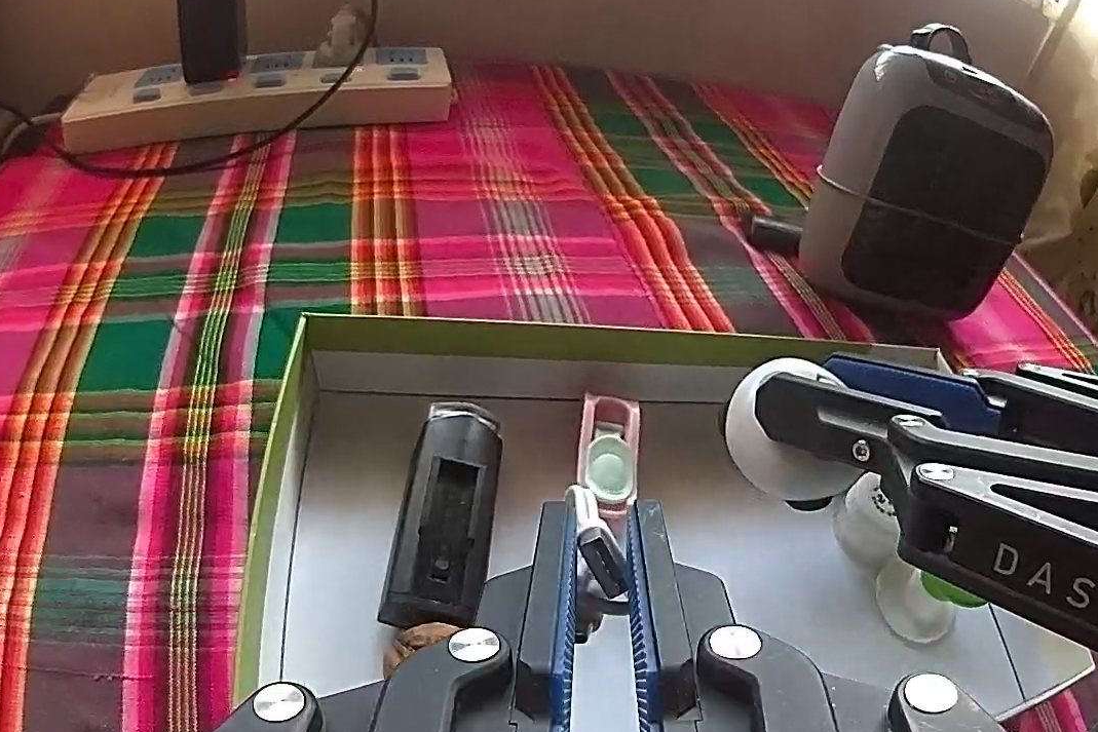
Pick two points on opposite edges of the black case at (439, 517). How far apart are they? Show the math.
Real span ≈ 2.5 cm
Edges: (401, 509), (492, 529)
Span in the image = √((492 - 401)² + (529 - 509)²) = 93 px
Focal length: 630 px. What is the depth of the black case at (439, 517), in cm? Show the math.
Distance from the camera = focal length · real span / span in the image = 630 · 2.5 / 93 = 16.9 cm
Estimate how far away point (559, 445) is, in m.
0.207
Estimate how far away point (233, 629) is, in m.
0.140
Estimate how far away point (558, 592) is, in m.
0.092
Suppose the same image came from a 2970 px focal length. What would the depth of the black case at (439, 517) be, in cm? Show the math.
Distance from the camera = focal length · real span / span in the image = 2970 · 2.5 / 93 = 79.8 cm
